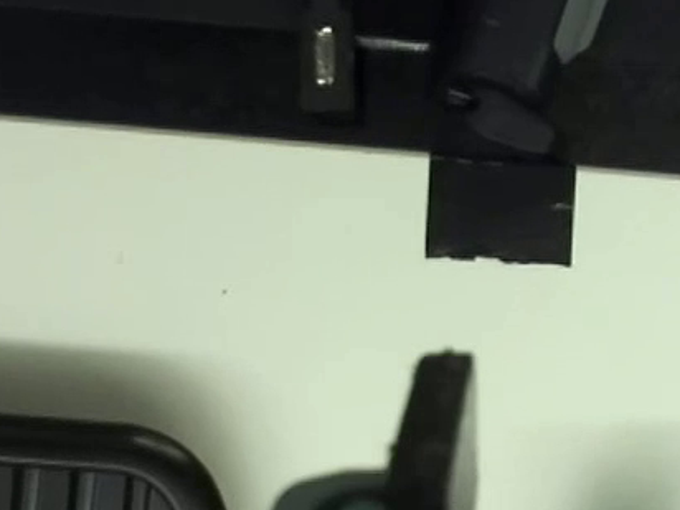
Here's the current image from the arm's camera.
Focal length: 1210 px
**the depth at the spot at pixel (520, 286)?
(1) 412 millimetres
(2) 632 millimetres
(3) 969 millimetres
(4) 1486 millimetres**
1

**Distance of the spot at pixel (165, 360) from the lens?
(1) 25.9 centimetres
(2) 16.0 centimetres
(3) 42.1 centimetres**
3

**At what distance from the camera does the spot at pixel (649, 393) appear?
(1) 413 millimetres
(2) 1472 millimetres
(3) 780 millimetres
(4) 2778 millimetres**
1

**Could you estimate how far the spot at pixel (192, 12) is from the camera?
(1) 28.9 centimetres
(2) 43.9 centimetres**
2

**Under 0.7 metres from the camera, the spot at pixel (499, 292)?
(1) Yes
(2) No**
1

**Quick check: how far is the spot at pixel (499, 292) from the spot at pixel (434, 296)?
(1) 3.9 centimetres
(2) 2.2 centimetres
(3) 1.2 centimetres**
2

